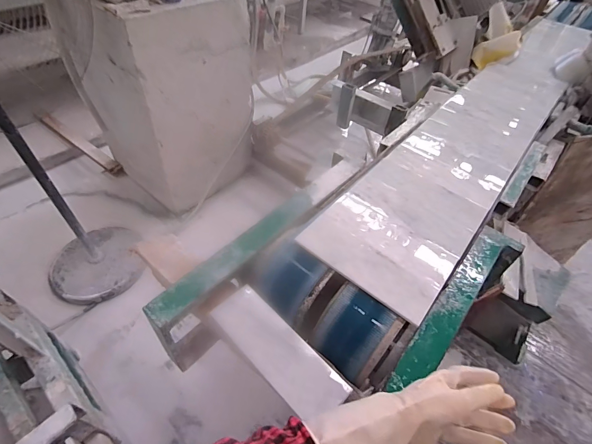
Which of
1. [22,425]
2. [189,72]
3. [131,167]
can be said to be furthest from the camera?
[131,167]

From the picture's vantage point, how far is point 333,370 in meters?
0.633

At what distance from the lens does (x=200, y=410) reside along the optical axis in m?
1.182

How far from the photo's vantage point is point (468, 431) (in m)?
0.422

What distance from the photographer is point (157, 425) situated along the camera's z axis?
108.1 cm

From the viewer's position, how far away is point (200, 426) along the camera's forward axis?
1148 mm

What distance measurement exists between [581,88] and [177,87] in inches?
62.66

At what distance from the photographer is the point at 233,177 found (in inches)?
72.34

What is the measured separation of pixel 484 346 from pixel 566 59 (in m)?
1.215

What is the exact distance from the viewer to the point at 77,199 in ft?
5.758

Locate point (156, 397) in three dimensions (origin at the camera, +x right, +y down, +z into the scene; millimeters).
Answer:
(-494, 621, 1164)

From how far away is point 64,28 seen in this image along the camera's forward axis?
134.9 cm

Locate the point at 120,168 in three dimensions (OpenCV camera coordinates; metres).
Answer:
(-0.982, -0.301, 1.846)

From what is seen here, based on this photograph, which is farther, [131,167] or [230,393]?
[131,167]

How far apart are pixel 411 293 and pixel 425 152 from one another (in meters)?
0.496

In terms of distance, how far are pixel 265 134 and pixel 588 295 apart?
176.1cm

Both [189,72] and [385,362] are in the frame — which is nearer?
[385,362]

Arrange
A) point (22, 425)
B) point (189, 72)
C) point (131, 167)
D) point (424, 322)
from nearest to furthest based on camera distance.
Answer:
point (424, 322)
point (22, 425)
point (189, 72)
point (131, 167)

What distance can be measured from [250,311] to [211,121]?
1.127 metres

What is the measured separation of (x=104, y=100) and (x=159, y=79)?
0.382 metres

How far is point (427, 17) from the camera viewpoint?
4.536 ft

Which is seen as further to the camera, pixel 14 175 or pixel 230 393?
pixel 14 175

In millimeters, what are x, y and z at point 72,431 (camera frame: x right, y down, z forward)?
(-489, 458, 721)
